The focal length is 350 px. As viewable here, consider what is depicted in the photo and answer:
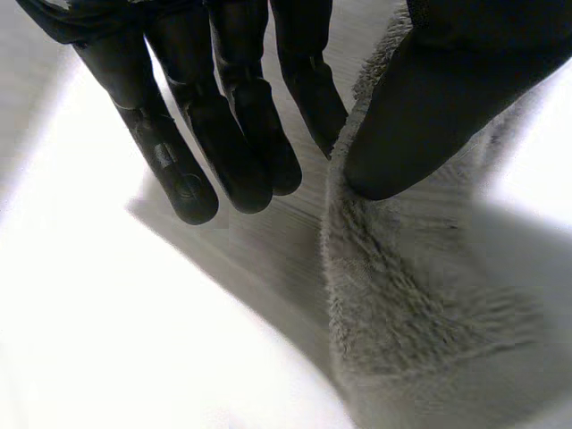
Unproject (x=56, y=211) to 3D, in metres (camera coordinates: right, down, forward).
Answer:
(-0.301, -0.008, 0.455)

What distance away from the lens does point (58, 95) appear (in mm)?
604

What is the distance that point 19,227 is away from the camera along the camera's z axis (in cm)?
51.5

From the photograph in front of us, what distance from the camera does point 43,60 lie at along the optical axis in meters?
0.58

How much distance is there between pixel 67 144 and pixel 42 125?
0.521 ft

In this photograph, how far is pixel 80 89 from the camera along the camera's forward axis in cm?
53.9

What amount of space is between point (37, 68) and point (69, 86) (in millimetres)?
55

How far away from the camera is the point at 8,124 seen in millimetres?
578

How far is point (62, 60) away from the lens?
1.944ft

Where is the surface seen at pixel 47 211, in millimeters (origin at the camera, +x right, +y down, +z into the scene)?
(-323, -8, 471)

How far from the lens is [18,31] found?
1.781ft

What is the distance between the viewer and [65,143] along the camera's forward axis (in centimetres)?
50.6

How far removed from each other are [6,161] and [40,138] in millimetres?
75

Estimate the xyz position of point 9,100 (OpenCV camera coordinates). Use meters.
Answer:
(-0.452, -0.191, 0.567)

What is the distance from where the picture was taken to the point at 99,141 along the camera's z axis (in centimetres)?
44.5

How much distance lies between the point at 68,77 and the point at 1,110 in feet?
0.38

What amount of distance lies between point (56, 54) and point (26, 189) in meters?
0.23
